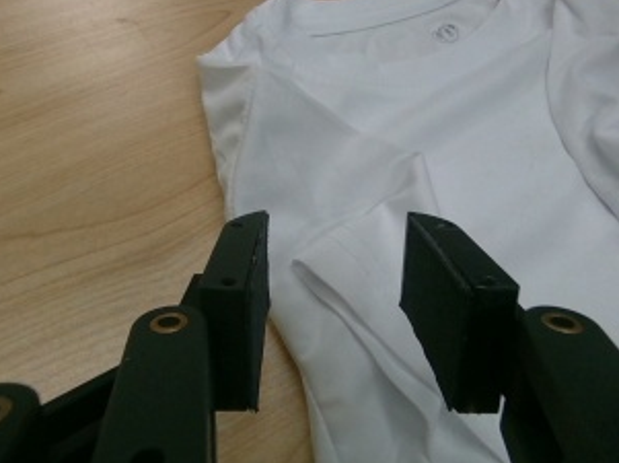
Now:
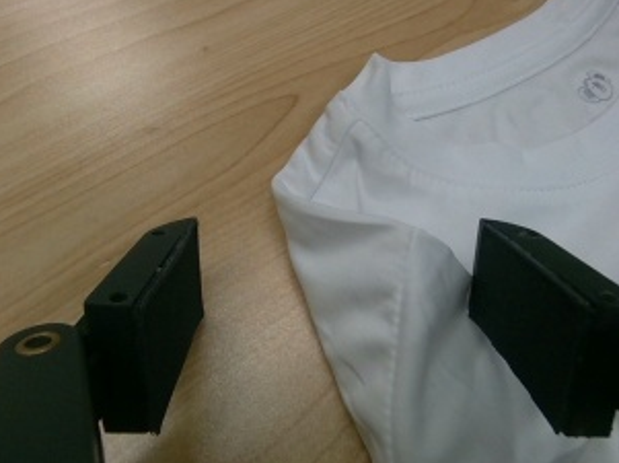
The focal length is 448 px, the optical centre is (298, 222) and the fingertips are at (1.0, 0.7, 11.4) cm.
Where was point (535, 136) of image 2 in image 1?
[392, 56]
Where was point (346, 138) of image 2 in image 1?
[253, 36]
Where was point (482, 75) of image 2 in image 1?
[365, 14]
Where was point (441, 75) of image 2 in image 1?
[335, 10]
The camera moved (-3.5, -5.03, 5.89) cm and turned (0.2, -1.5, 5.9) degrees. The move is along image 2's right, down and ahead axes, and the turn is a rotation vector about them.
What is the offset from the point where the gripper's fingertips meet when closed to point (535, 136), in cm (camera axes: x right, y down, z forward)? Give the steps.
Same point in image 1: (392, 56)
Lens distortion: small
With the camera's turn undone = (392, 56) rotated by (-0.2, 1.5, -5.9) degrees = (387, 47)
Disparity in x = 387 - 535 = -148 px
Pixels from centre = 387 - 298 = 89 px
Depth = (focal length × move right - pixels from centre × move ahead) / disparity = (448 × (-3.5) - 89 × 5.89) / (-148) = (-1568 - 524.21) / (-148) = -2092.21 / (-148) = 14.1 cm
Right of the camera = (x - centre x) × depth / focal length = (535 - 298) × 14.1 / 448 = 7.5 cm
Down from the camera = (y - centre y) × depth / focal length = (136 - 222) × 14.1 / 448 = -2.7 cm
From the fingertips = (right, down, depth) - fingertips = (7.5, -2.7, 14.1) - (1.0, 0.7, 11.4) = (6.5, -3.4, 2.7) cm
Between the fingers? no
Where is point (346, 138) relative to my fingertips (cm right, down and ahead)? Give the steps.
Same point in image 1: (253, 36)
Lens distortion: small
With the camera's turn undone = (253, 36) rotated by (-0.2, 1.5, -5.9) degrees = (246, 43)
Disparity in x = 246 - 346 = -100 px
Pixels from centre = 246 - 298 = -52 px
Depth = (focal length × move right - pixels from centre × move ahead) / disparity = (448 × (-3.5) - (-52) × 5.89) / (-100) = (-1568 - (-306.28)) / (-100) = -1261.72 / (-100) = 12.6 cm
Right of the camera = (x - centre x) × depth / focal length = (346 - 298) × 12.6 / 448 = 1.3 cm
Down from the camera = (y - centre y) × depth / focal length = (138 - 222) × 12.6 / 448 = -2.4 cm
From the fingertips = (right, down, depth) - fingertips = (1.3, -2.4, 12.6) - (1.0, 0.7, 11.4) = (0.3, -3.1, 1.2) cm
Between the fingers? no
